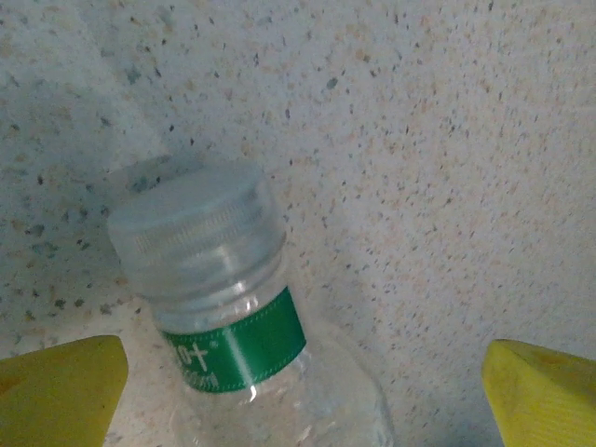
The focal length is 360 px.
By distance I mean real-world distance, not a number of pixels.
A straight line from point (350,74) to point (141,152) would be 8.3 cm long.
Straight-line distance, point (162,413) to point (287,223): 8.2 cm.
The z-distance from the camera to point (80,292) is 10.5 cm.
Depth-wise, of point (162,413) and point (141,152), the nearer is point (141,152).
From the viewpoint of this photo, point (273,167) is 13.1 cm away.
